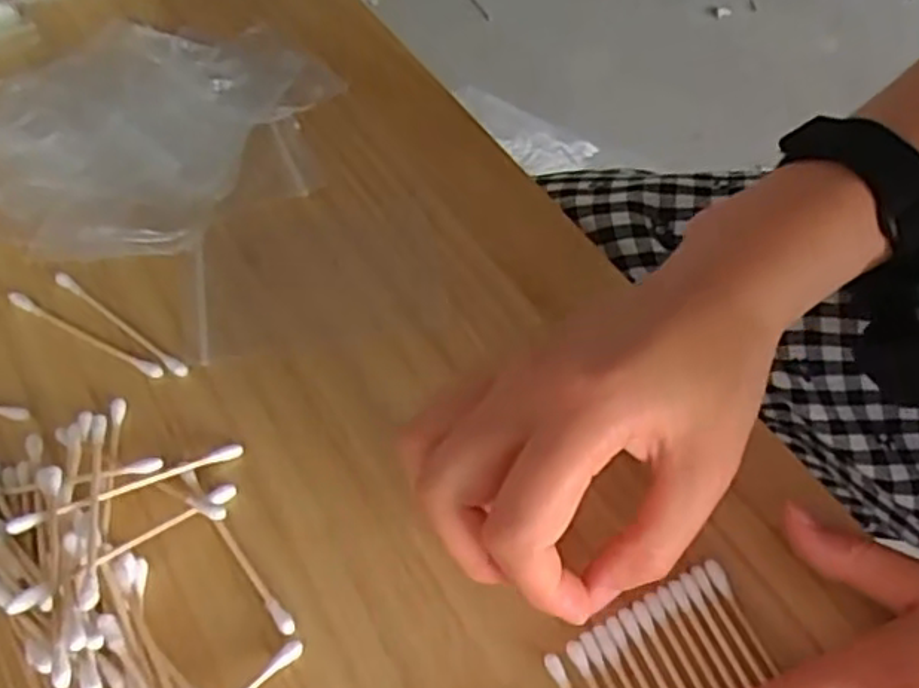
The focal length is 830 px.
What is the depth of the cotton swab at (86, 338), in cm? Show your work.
Edge pixels: (7, 295), (162, 375)
Physical span ~ 6.6 cm
Span in pixels = sqrt((162 - 7)**2 + (375 - 295)**2) = 174 px
Depth = focal length * physical span / span in pixels = 830 * 6.6 / 174 = 31.5 cm
